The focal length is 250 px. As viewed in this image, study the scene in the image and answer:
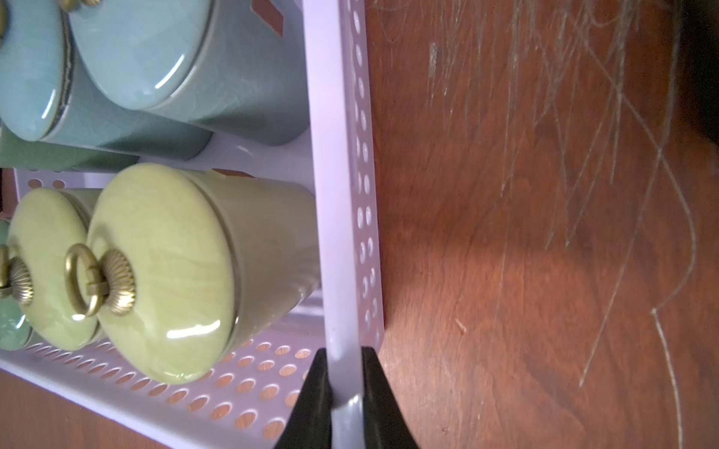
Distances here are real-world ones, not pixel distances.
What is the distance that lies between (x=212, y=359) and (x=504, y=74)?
0.549 ft

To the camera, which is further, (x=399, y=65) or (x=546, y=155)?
(x=399, y=65)

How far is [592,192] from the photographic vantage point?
10.9cm

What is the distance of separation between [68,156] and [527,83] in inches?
9.62

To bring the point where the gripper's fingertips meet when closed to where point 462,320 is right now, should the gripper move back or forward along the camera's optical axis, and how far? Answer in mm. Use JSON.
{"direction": "forward", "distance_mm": 38}

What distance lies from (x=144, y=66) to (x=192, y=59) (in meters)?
0.021

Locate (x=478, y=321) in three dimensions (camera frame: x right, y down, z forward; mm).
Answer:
(67, 49, 130)

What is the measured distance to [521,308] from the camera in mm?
122

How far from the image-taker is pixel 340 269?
7.2cm

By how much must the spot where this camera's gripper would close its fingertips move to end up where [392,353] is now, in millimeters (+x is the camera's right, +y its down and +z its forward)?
(26, 23, 54)

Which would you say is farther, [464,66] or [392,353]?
[392,353]

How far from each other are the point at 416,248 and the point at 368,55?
0.337 feet

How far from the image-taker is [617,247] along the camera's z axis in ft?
0.351

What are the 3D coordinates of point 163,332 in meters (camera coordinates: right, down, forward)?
(-0.068, 0.039, 0.094)

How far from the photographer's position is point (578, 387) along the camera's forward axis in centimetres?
11.7

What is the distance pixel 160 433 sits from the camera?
0.381 ft

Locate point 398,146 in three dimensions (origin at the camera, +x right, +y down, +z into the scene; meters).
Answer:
(0.027, -0.038, 0.138)

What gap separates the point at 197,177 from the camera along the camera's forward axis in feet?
0.317

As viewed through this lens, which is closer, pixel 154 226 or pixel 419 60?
pixel 154 226

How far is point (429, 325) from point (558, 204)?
0.083 m

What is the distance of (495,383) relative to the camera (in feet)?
0.426

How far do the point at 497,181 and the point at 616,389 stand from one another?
0.326ft

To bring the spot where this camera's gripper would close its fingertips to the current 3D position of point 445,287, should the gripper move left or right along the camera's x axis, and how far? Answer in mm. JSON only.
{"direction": "right", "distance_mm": 52}

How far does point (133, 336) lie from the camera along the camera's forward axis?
98mm

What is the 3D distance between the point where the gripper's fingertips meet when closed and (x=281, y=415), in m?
0.052
